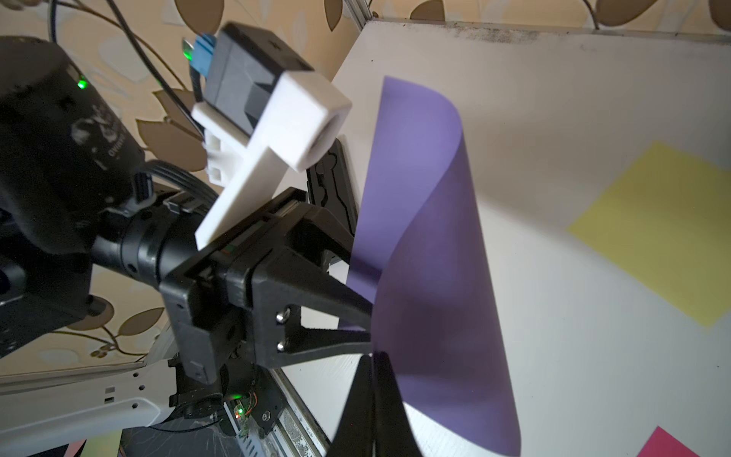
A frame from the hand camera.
Prompt: What's the distance to the yellow paper @ <652, 229> from the camera position?
Response: Approximately 29.2 centimeters.

Prompt: Let me know the depth of point <380, 372>.
Response: Its depth is about 8.2 centimeters.

Prompt: Estimate how far from the lens point <670, 16> is.
Response: Its depth is about 33.4 centimeters.

